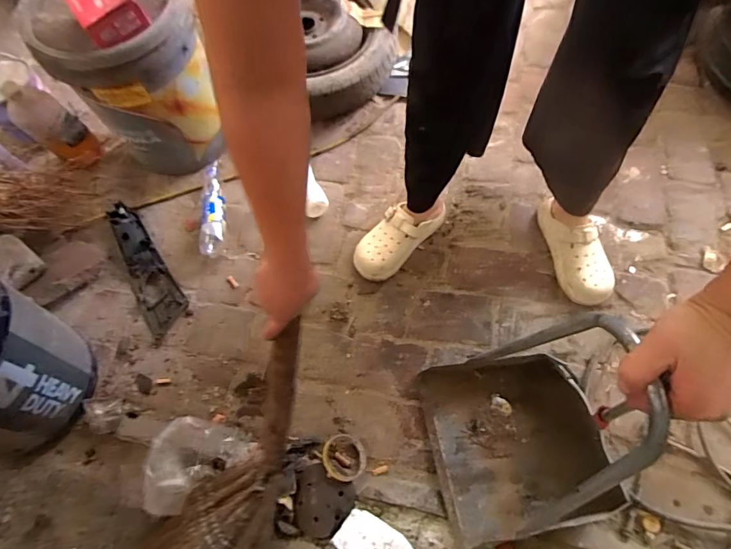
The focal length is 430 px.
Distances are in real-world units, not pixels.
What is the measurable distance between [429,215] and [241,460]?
608 mm

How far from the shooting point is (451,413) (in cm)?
82.3

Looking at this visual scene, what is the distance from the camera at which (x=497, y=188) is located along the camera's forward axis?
1035mm

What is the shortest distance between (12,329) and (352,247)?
2.042ft

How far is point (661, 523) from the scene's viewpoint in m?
0.725

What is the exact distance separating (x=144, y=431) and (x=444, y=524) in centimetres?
57.7

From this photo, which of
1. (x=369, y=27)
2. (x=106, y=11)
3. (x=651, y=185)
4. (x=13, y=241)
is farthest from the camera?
(x=369, y=27)

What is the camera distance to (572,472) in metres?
0.735

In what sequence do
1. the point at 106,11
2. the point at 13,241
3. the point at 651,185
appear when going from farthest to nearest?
the point at 651,185 → the point at 13,241 → the point at 106,11

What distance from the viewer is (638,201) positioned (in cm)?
100.8

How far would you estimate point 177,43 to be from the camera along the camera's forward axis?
2.755 ft

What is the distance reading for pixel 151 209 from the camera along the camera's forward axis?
1.045 meters

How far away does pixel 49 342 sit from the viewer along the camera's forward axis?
73.3 cm

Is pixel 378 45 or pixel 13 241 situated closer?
pixel 13 241

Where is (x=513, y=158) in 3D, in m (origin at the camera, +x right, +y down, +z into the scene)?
(0.372, -0.293, 1.092)

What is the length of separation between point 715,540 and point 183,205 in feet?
4.064

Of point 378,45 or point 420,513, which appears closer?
point 420,513

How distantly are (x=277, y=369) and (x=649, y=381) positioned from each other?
0.461m

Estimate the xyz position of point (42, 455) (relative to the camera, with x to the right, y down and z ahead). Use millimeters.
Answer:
(-594, 333, 798)

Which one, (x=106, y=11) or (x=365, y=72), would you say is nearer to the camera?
(x=106, y=11)

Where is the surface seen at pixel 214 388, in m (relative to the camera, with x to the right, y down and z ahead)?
(-0.300, 0.226, 0.864)

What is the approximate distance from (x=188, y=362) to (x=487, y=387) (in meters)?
0.599

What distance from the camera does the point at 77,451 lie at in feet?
2.631
